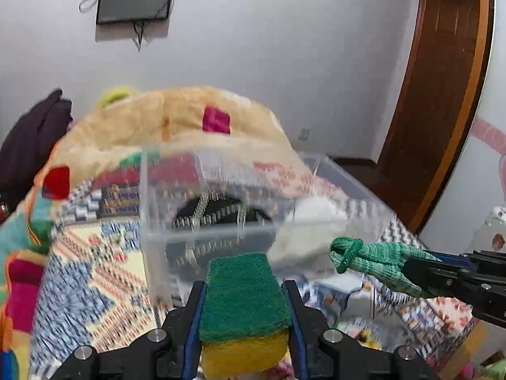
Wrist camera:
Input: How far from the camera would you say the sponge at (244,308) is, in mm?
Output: Its depth is about 95 millimetres.
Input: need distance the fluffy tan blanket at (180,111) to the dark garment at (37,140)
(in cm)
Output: My estimate is 44.2 centimetres.
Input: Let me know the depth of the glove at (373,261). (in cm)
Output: The camera is 16.2 centimetres from the glove at (373,261).
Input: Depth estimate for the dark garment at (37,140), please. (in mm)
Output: Looks like 505 millimetres.
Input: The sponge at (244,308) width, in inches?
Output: Just about 1.4 inches.
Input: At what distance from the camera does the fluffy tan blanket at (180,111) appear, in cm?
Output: 63.4 centimetres from the camera.
